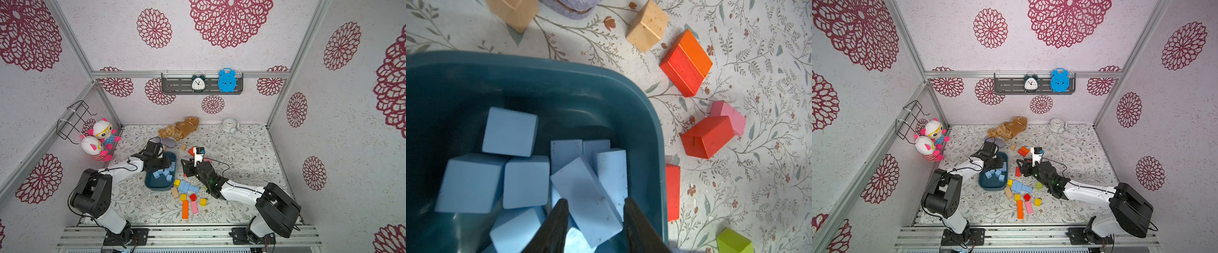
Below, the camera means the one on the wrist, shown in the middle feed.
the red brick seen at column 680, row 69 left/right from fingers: right 9.8cm
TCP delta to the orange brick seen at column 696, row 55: right 12.1cm, up 8.2cm, forward 13.3cm
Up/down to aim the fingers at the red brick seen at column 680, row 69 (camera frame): up
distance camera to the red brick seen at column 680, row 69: 17.0cm
